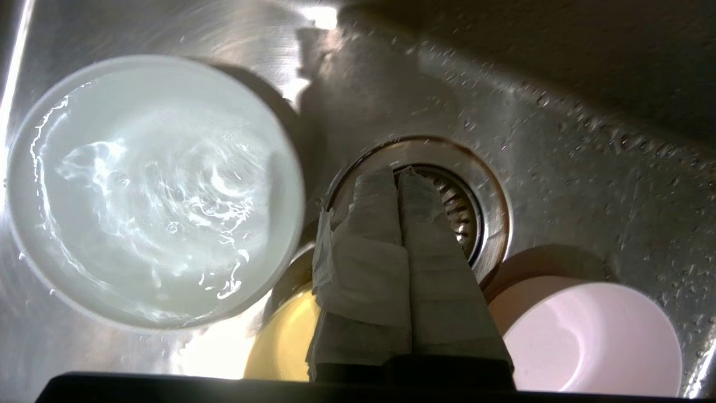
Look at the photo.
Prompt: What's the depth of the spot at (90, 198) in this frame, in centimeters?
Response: ~19.5 centimeters.

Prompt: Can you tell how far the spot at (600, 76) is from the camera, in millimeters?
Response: ~231 millimeters.

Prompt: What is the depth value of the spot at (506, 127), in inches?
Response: ~9.1 inches.

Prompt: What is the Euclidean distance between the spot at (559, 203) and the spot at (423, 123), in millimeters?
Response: ~109 millimeters.

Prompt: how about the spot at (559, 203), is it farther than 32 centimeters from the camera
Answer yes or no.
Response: No.

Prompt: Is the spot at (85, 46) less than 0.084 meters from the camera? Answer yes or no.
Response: No.

